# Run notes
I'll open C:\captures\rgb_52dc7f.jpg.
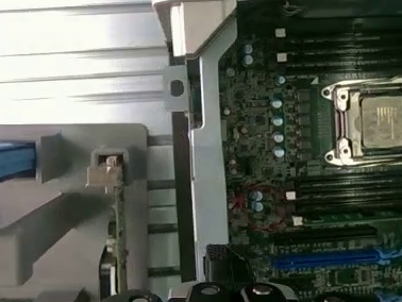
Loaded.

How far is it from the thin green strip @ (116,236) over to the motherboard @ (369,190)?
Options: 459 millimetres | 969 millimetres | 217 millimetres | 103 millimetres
217 millimetres
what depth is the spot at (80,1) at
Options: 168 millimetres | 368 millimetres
368 millimetres
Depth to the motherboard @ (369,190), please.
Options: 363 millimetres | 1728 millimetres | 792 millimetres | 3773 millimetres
363 millimetres
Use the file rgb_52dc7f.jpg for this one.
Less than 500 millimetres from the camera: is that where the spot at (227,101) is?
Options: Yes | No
Yes
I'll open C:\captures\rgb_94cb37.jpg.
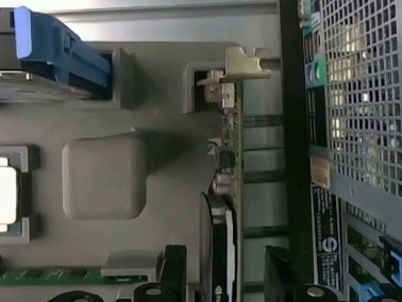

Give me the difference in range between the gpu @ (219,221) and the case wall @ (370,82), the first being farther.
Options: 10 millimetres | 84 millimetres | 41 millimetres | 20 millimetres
41 millimetres
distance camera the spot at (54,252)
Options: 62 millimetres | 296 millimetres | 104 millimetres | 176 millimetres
296 millimetres
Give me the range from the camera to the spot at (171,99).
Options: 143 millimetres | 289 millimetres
289 millimetres
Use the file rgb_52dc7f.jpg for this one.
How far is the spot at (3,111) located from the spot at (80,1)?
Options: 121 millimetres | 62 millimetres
121 millimetres
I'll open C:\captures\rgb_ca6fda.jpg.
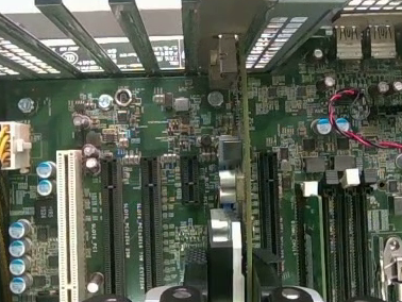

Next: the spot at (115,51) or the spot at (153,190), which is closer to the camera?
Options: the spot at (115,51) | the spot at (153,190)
the spot at (115,51)
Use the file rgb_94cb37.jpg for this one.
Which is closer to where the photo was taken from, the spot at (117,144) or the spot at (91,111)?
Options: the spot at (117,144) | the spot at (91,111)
the spot at (117,144)
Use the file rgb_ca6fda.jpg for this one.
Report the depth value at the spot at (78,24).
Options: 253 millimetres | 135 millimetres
135 millimetres
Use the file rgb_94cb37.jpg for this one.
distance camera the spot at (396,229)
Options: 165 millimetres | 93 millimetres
165 millimetres
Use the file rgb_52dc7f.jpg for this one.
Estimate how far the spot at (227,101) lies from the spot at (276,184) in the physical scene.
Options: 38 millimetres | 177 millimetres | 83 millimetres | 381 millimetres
83 millimetres
